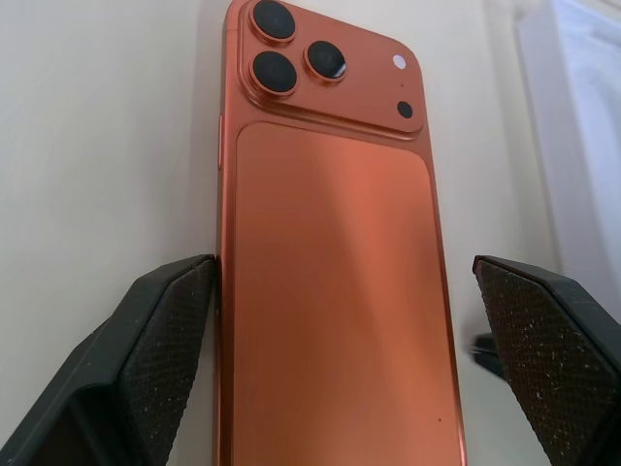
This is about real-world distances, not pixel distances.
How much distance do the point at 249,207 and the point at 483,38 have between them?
167 mm

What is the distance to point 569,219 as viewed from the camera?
0.176m

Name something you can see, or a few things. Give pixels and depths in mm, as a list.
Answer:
- phone (334, 292): 102 mm

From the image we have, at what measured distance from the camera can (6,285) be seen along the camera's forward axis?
8.6 centimetres

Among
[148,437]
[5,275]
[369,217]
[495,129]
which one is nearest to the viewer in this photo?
[148,437]

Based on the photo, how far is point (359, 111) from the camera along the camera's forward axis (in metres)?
0.117

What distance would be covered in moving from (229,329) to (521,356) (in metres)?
0.063

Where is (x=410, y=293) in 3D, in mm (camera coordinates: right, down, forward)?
(29, 17, 113)

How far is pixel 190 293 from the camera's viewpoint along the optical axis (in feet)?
0.268

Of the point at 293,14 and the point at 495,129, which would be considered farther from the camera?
the point at 495,129

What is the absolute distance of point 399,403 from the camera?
0.103m

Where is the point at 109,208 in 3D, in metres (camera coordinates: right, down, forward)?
(-0.052, -0.007, 0.098)

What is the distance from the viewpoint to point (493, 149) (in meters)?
0.171

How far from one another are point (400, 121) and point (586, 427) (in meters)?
0.093

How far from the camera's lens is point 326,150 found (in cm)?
11.0

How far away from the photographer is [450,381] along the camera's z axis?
11.0cm

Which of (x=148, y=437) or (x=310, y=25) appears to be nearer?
(x=148, y=437)
